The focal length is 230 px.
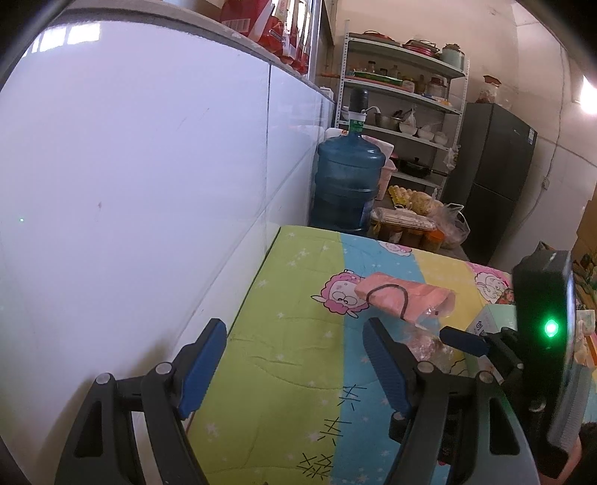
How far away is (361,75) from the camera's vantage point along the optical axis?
1244mm

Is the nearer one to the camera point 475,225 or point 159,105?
point 159,105

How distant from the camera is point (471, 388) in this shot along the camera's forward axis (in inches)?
2.32

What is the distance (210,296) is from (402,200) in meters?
1.337

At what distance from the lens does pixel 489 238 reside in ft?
5.017

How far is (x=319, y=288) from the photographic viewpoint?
288 mm

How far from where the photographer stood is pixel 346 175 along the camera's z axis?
0.779 m

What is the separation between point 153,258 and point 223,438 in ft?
0.504

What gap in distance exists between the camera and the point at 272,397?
0.177 m

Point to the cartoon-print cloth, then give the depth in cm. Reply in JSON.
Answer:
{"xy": [299, 336], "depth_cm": 23.1}

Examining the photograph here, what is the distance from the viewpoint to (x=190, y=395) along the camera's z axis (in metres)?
0.066

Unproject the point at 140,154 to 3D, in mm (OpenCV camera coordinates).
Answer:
(-71, -48, 77)

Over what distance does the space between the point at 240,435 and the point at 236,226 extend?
191 millimetres

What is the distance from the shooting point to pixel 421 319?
0.181 metres

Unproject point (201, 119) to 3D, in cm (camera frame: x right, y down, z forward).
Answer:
(-6.0, -8.8, 11.5)

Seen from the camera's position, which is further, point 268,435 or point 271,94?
point 271,94

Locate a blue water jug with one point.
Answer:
[348,183]

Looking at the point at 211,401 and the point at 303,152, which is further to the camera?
the point at 303,152

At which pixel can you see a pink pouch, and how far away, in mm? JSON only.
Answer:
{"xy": [404, 297], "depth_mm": 204}

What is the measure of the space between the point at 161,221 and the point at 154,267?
25mm
